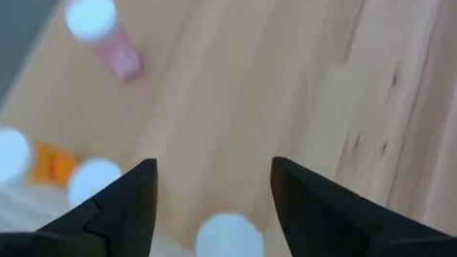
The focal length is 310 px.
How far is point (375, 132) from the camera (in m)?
0.325
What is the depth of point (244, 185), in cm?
18.4
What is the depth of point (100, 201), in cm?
7.3
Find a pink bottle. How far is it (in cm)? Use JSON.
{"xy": [93, 23], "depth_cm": 15.5}
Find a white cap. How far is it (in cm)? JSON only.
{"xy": [230, 240], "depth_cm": 12.3}
